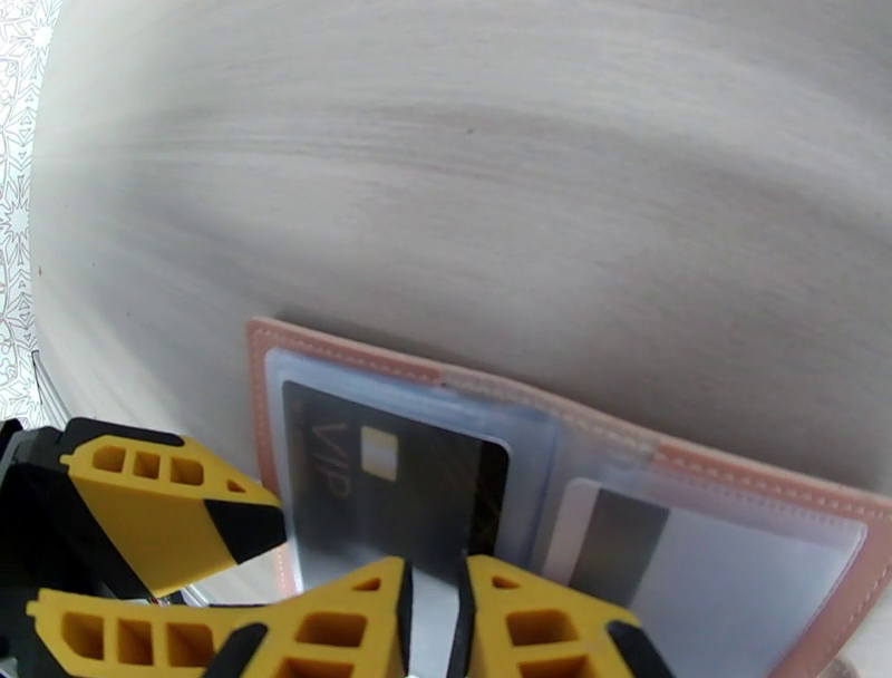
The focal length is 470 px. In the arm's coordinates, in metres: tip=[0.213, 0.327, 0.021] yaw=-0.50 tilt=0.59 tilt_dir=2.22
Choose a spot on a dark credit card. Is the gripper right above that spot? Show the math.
Dark credit card: pixel (385, 483)
Where the gripper would land: (461, 571)
Error right in the image ≈ -0.019 m
Error up in the image ≈ 0.017 m
Image right, in the arm's axes = (cos(yaw), sin(yaw)) = (cos(-0.50), sin(-0.50)) = (0.878, -0.479)
Image up, in the arm's axes = (-sin(yaw), cos(yaw)) = (0.479, 0.878)
Move = error right × image right + error up × image up = -0.019 × (0.878, -0.479) + 0.017 × (0.479, 0.878) = (-0.009, 0.024) m
New position = tip + move = (0.213, 0.327) + (-0.009, 0.024) = (0.204, 0.351) m
Length of the move = √((-0.009)² + 0.024²) = 0.026 m
Lined up (within 0.02 m)? 0.026 ≥ 0.02, so no
